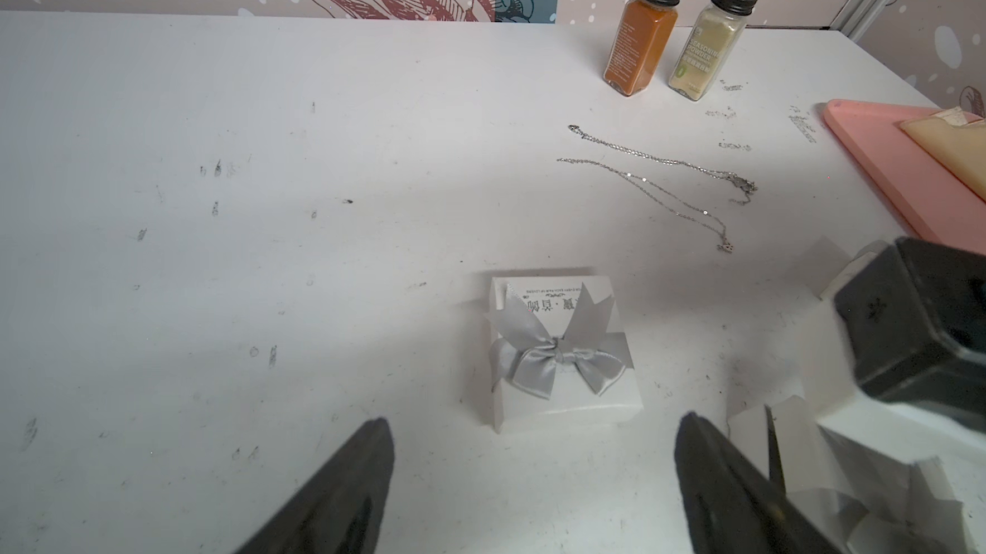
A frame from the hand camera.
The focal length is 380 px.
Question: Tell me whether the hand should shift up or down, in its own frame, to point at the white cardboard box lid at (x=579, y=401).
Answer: Down.

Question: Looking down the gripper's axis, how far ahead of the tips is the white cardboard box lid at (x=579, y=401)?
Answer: 6.8 cm.

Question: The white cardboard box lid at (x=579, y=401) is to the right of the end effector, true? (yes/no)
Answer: Yes.

